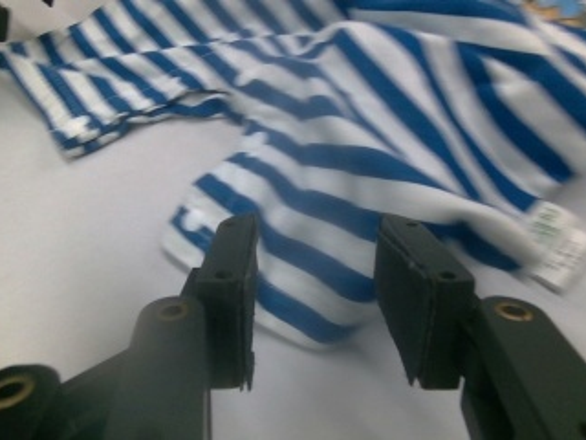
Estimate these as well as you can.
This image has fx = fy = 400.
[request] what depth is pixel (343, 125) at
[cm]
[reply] About 14.4 centimeters
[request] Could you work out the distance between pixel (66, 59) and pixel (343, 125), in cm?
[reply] About 19.7 centimeters
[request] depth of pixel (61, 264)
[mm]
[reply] About 160 millimeters
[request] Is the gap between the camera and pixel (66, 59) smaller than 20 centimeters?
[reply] No
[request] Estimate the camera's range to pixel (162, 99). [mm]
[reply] About 201 millimeters
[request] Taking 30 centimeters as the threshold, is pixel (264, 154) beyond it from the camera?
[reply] No
